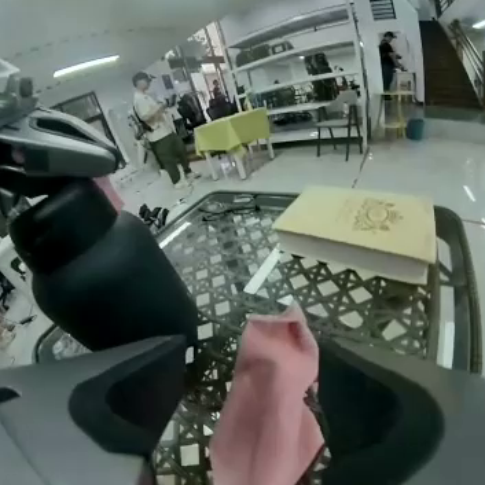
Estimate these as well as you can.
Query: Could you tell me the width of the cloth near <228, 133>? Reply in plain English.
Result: About 1.2 feet.
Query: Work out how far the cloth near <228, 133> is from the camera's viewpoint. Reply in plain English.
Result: Maybe 7.0 feet.
